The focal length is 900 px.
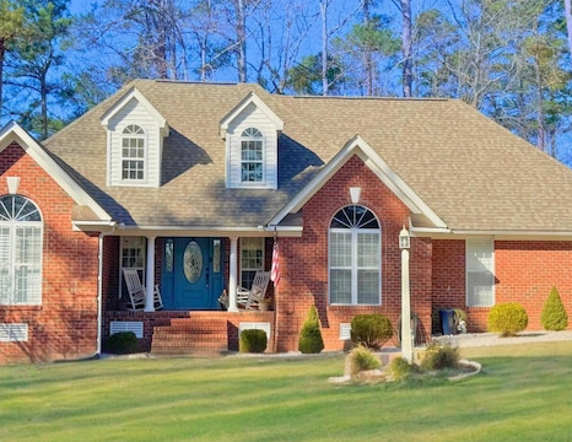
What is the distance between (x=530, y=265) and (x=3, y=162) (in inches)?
502

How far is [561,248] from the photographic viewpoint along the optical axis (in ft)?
73.2

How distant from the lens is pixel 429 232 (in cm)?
2055

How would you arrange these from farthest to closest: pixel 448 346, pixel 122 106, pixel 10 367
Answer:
pixel 122 106, pixel 10 367, pixel 448 346

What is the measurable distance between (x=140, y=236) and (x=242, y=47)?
19274 millimetres

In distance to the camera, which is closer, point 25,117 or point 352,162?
point 352,162

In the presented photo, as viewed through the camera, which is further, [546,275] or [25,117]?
[25,117]

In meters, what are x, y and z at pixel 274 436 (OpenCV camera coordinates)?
(-0.12, 2.28, 9.50)

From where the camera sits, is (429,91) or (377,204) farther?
(429,91)

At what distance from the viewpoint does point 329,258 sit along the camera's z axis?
2058 centimetres

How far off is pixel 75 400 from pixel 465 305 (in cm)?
1226

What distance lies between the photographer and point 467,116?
85.9ft

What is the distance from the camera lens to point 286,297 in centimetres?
2030

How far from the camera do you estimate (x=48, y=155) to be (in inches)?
763

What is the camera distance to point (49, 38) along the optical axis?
35351 mm

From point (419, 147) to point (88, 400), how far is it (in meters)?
14.4

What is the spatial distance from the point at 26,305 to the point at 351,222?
745 centimetres

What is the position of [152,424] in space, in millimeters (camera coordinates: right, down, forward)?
(-1548, 2362, 10426)

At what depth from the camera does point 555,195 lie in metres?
23.0

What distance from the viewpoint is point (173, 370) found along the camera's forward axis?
1604 cm

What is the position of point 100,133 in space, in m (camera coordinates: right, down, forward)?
(-4.87, -2.30, 23.59)

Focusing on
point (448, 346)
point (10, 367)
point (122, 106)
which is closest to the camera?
point (448, 346)

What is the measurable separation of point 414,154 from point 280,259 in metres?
5.97
